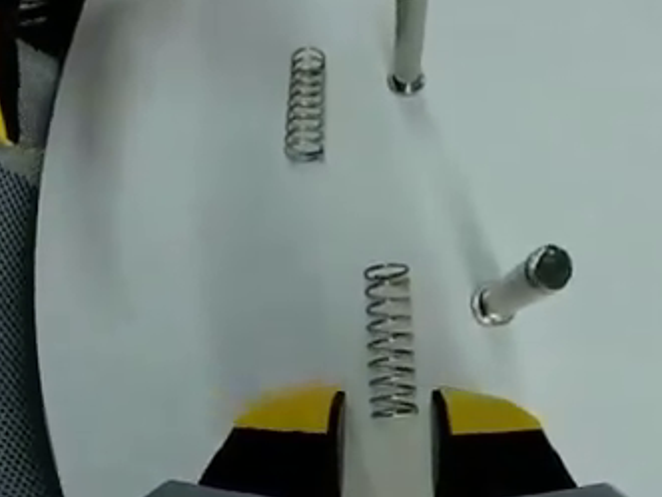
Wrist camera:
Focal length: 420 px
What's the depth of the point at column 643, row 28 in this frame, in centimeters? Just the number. 17.5
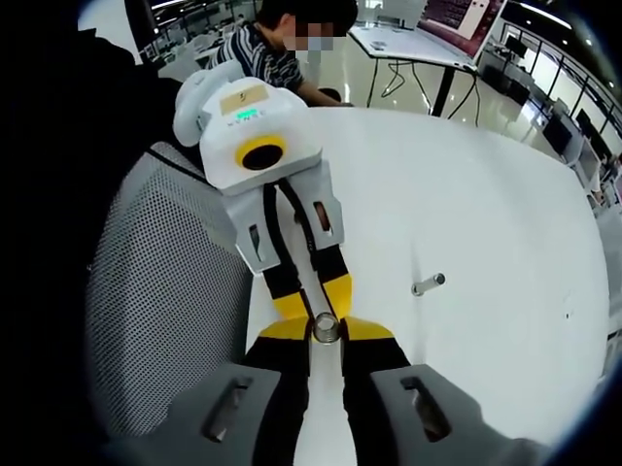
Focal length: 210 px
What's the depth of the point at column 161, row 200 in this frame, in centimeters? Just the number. 14.9
